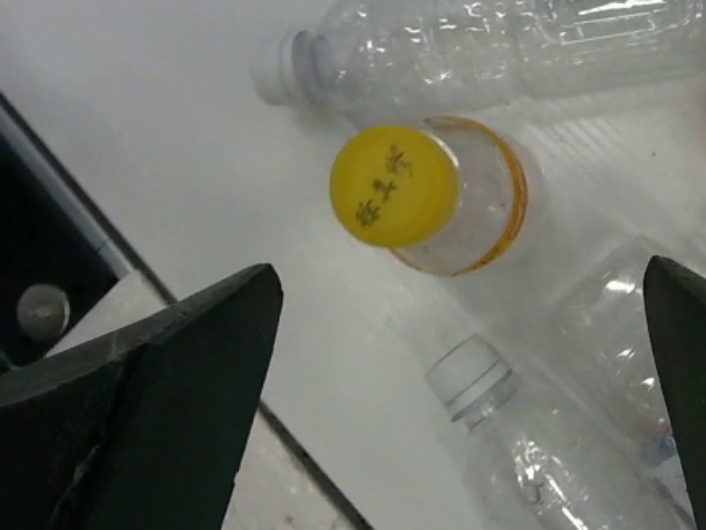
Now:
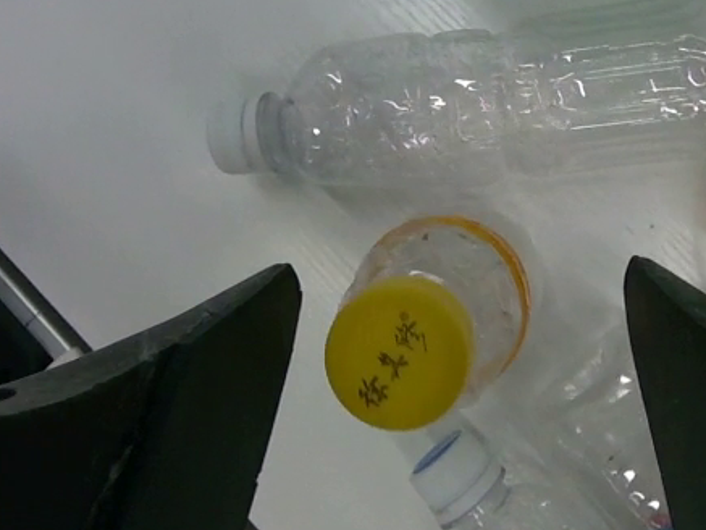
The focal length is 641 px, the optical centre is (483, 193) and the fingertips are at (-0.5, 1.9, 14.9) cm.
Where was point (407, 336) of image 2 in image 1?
[396, 165]
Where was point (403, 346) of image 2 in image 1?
[392, 173]
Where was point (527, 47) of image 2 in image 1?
out of view
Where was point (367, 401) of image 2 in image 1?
[363, 221]
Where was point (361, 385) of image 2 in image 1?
[358, 208]
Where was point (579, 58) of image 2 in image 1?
out of view
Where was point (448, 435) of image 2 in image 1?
[459, 342]
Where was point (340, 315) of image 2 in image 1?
[342, 152]
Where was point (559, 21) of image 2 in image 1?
out of view
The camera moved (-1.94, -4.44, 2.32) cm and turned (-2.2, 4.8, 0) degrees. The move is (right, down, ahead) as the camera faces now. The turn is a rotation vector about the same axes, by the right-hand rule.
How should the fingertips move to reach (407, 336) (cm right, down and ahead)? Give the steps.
Same point in image 1: (396, 165)
Lens distortion: small
With the camera's turn undone = (396, 165) rotated by (2.2, -4.8, 0) degrees = (340, 140)
Parallax in y = 140 - 336 = -196 px
Pixels from centre = 140 - 193 = -53 px
Depth = (focal length · move down - pixels from centre · move ahead) / parallax = (641 · (-4.44) - (-53) · 2.32) / (-196) = (-2846.04 - (-122.96)) / (-196) = -2723.08 / (-196) = 13.9 cm
Right of the camera = (x - centre x) · depth / focal length = (407 - 483) · 13.9 / 641 = -1.6 cm
Down from the camera = (y - centre y) · depth / focal length = (336 - 193) · 13.9 / 641 = 3.1 cm
Offset = (right, down, depth) - fingertips = (-1.6, 3.1, 13.9) - (-0.5, 1.9, 14.9) = (-1.1, 1.2, -1.0) cm
Between the fingers? yes
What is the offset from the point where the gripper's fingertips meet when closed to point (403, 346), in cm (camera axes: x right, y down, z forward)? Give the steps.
Same point in image 1: (392, 173)
Lens distortion: small
With the camera's turn undone = (392, 173) rotated by (2.2, -4.8, 0) degrees = (336, 148)
Parallax in y = 148 - 346 = -198 px
Pixels from centre = 148 - 193 = -45 px
Depth = (focal length · move down - pixels from centre · move ahead) / parallax = (641 · (-4.44) - (-45) · 2.32) / (-198) = (-2846.04 - (-104.4)) / (-198) = -2741.64 / (-198) = 13.8 cm
Right of the camera = (x - centre x) · depth / focal length = (403 - 483) · 13.8 / 641 = -1.7 cm
Down from the camera = (y - centre y) · depth / focal length = (346 - 193) · 13.8 / 641 = 3.3 cm
Offset = (right, down, depth) - fingertips = (-1.7, 3.3, 13.8) - (-0.5, 1.9, 14.9) = (-1.2, 1.4, -1.1) cm
Between the fingers? yes
